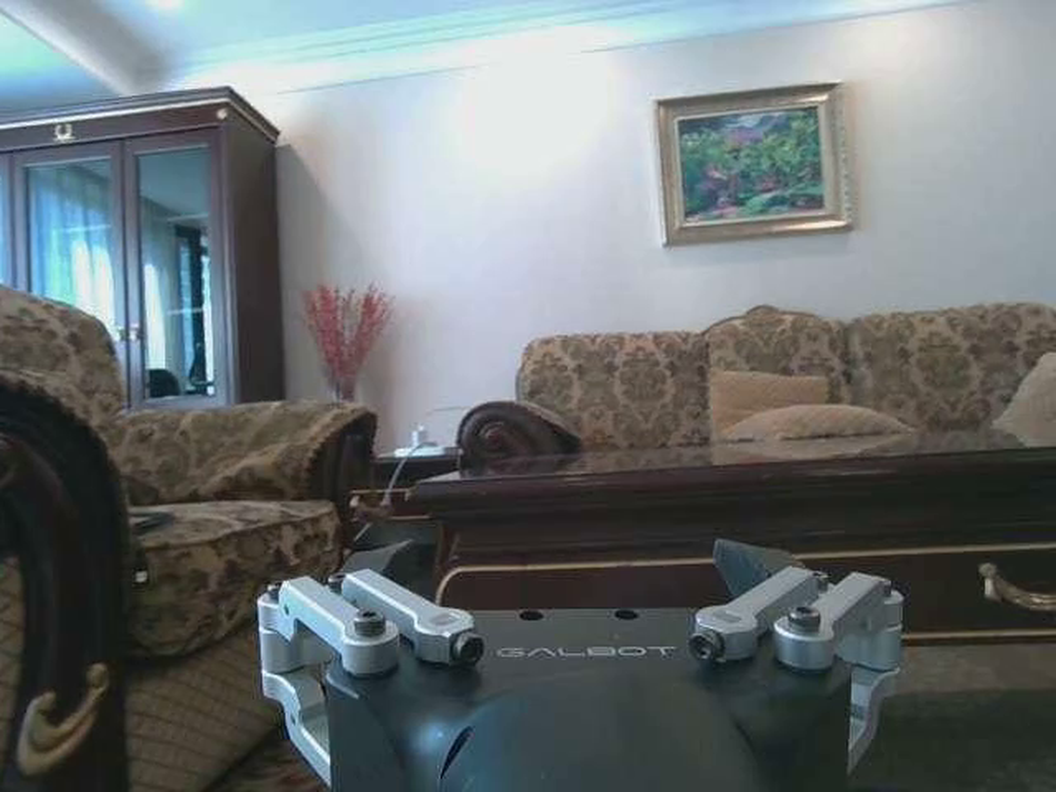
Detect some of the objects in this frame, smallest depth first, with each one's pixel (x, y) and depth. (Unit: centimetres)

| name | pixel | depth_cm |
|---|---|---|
| dark wooden side table | [954, 520] | 70.0 |
| brown floral sofa | [139, 548] | 86.7 |
| beige pillow | [799, 421] | 194.3 |
| dark wooden side table | [416, 467] | 212.5 |
| brown floral sofa | [947, 368] | 240.1 |
| beige pillow | [735, 396] | 243.2 |
| dark wooden cabinet | [154, 216] | 279.6 |
| framed flower painting | [736, 165] | 288.1 |
| red decorative branches | [344, 325] | 294.1 |

